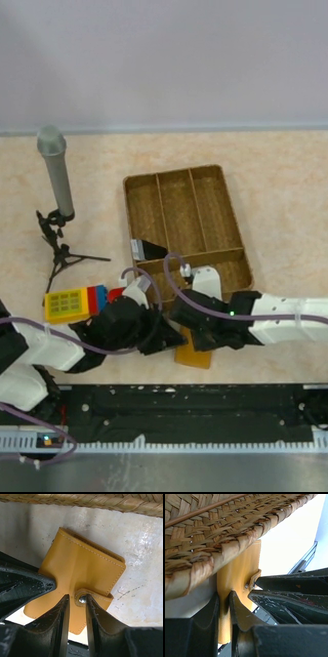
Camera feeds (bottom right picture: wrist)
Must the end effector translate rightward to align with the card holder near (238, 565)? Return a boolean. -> true
